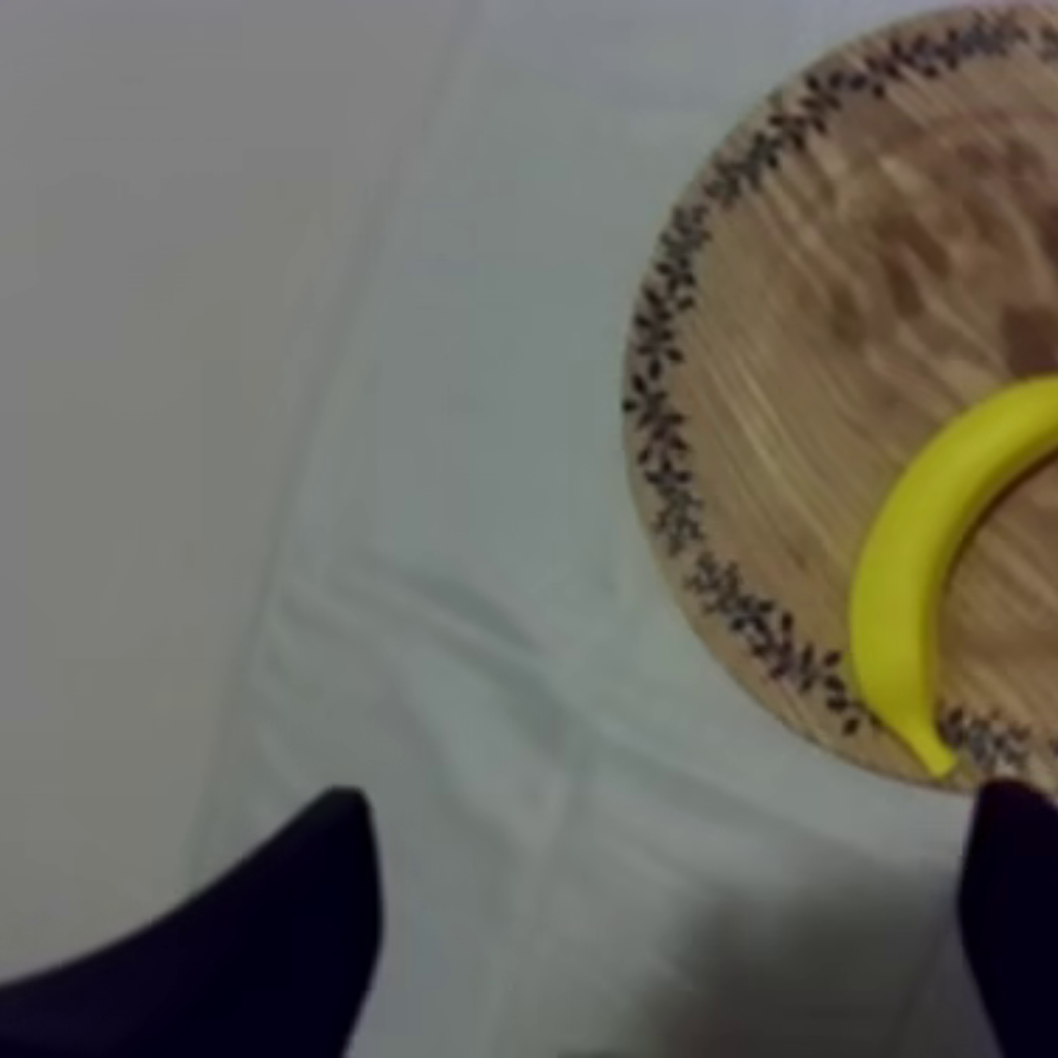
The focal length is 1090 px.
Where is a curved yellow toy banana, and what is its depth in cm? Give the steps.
Position in the image: (1017, 429)
Edge pixels: (880, 722), (1027, 381)
Apparent size = √((1027 − 880)² + (722 − 381)²) = 371 px
Physical size ≈ 14.2 cm
Distance from the camera = focal length × physical size ÷ apparent size = 1090 × 14.2 ÷ 371 = 41.7 cm
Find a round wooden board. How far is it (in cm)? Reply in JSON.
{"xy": [1025, 195], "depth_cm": 41.1}
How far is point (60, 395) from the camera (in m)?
0.479
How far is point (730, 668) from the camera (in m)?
0.456
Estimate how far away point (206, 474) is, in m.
0.555
